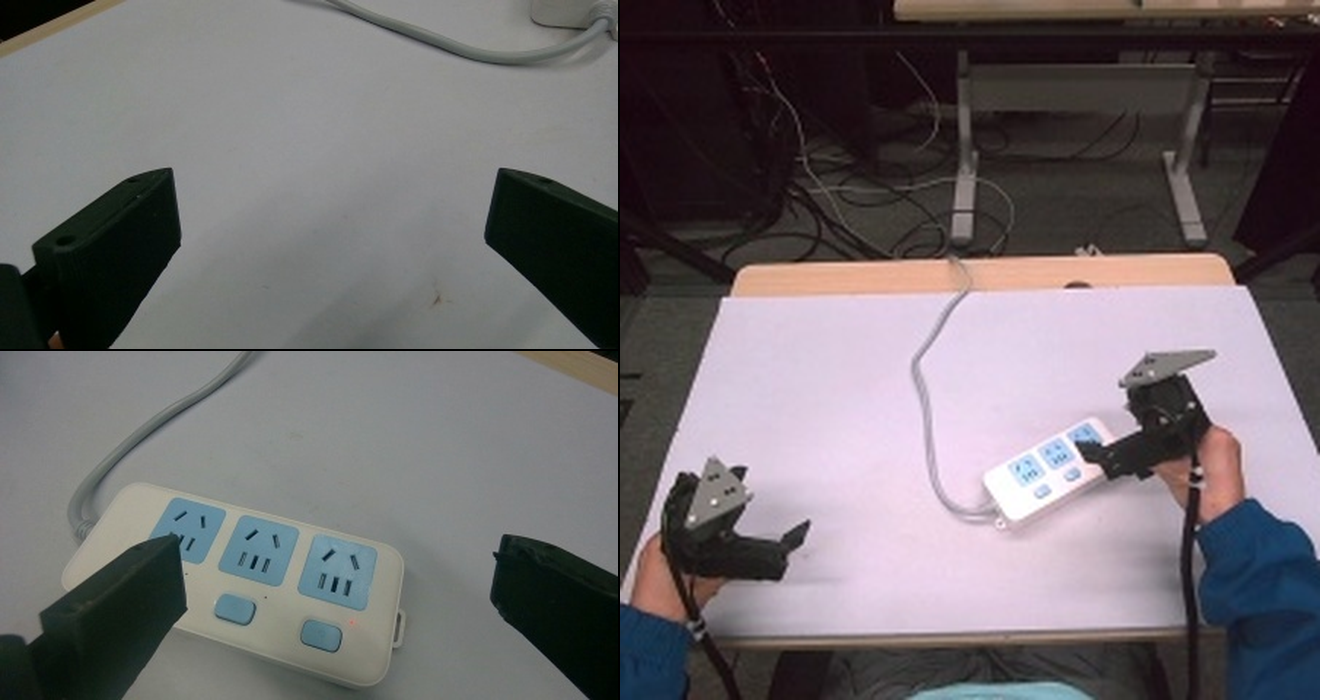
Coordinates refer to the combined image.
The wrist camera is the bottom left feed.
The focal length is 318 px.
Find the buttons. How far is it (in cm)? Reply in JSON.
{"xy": [323, 635], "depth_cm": 14.3}
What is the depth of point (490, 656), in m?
0.166
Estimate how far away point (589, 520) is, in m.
0.207
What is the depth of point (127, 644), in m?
0.067
